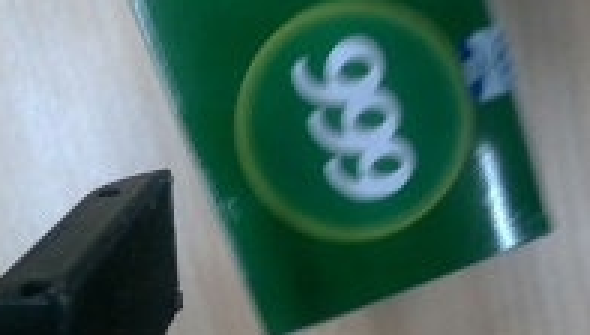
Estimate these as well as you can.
What's the camera's distance to the spot at (372, 166), in metres? Reply in plain English. -> Roughly 0.151 meters.
Depth reading at the spot at (534, 121), in metres? Reply in plain English. -> Roughly 0.233 meters from the viewpoint.
Which is nearer in depth, the spot at (582, 261) or the spot at (289, 207)? Reply in plain English. -> The spot at (289, 207) is closest.
How far does the spot at (256, 333) lie from the point of view of this shot, in metres? Reply in plain English. -> It's about 0.238 meters away.
How far off is the spot at (40, 10) from whoever took this picture, in metres? Reply in plain English. -> Close to 0.213 meters.
